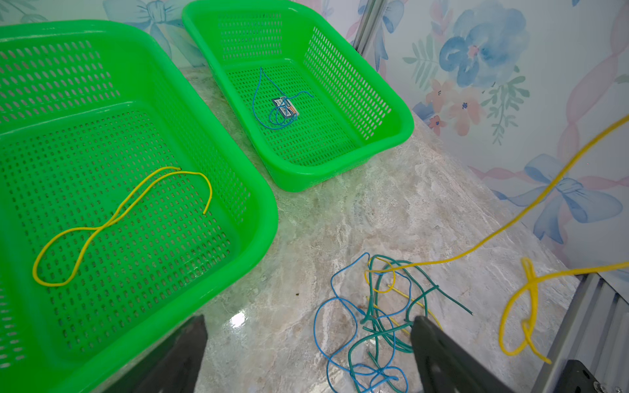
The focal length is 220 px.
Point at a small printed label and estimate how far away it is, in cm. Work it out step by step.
Position in the image: (289, 111)
Edge pixels: (278, 97), (293, 116)
Apparent size = √((293 − 278)² + (116 − 97)²) = 24 px
Physical size ≈ 5.1 cm
Depth = focal length × physical size ÷ apparent size = 220 × 5.1 ÷ 24 = 46.8 cm
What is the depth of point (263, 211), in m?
0.218
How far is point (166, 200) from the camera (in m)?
0.293
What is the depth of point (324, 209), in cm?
34.5
